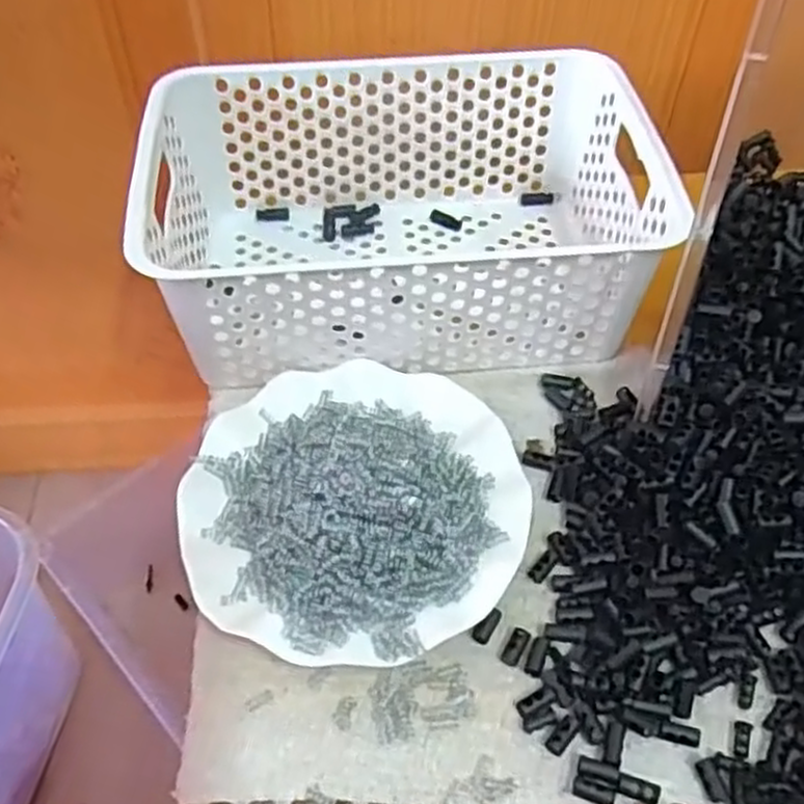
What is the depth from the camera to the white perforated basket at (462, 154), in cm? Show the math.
Edge pixels: (122, 233), (692, 204)
True span across the view: about 37.6 cm
Apparent span = sqrt((692 - 122)^2 + (233 - 204)^2) = 571 px
Focal length: about 820 px
Depth = focal length * true span / apparent span = 820 * 37.6 / 571 = 54.0 cm
